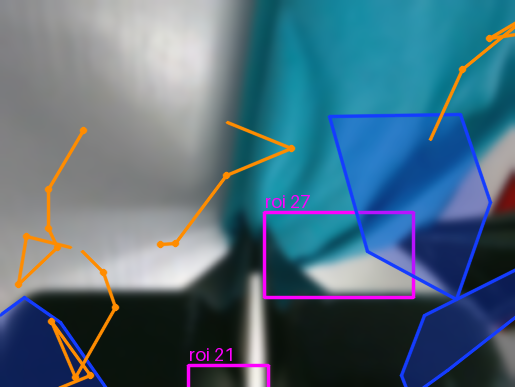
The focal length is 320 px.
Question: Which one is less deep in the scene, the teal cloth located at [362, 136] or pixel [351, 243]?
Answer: the teal cloth located at [362, 136]

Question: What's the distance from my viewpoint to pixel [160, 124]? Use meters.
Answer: 0.116 metres

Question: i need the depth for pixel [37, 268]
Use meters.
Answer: 0.117 metres

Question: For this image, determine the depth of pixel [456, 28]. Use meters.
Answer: 0.153 metres

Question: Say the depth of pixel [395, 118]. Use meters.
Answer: 0.164 metres

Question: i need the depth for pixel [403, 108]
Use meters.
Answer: 0.164 metres

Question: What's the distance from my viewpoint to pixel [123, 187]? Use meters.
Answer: 0.120 metres

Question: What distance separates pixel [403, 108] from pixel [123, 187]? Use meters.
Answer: 0.141 metres

